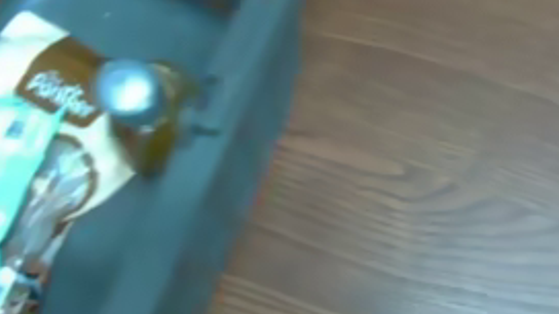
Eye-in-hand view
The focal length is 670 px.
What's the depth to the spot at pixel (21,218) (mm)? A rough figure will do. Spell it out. Four hundred sixty millimetres.
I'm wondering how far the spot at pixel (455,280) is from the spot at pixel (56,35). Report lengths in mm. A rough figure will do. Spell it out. Three hundred fifty-three millimetres.
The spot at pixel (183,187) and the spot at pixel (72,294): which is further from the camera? The spot at pixel (72,294).
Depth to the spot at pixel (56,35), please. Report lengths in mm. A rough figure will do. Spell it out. Five hundred thirty-two millimetres.
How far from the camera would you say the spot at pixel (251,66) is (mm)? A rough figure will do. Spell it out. Two hundred thirty-eight millimetres.
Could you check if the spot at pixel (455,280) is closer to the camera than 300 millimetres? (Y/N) N.
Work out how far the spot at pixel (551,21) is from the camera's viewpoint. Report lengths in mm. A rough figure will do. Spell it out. Five hundred twenty-nine millimetres.
